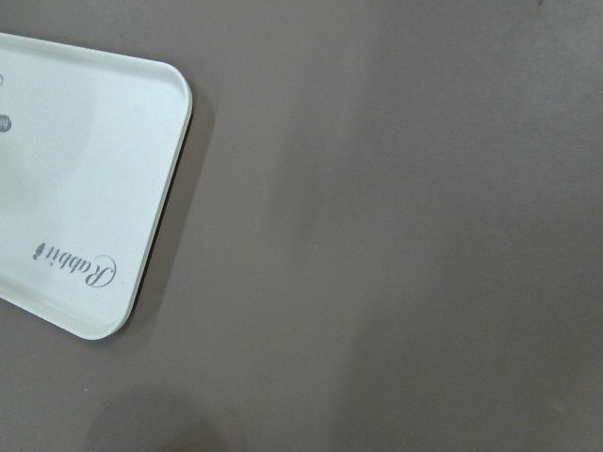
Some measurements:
What is the distance between the camera and the surface at x=387, y=44 in meters? -> 0.292 meters
Any idea how far the surface at x=220, y=118 is from the surface at x=491, y=356 in meters? -> 0.244 meters
How far does the surface at x=131, y=80 lie from the point of view of this shot in meters? -> 0.357 meters
what's the real distance the surface at x=254, y=114 to the surface at x=387, y=44
In meters, please. -> 0.104 meters
the depth at the surface at x=254, y=114 in meters? -> 0.319 meters
Please tell me the depth of the surface at x=103, y=345 as seen from the camera. In meters, please. -> 0.341 meters
From the camera, how far is the surface at x=491, y=356 in meters? -> 0.255 meters
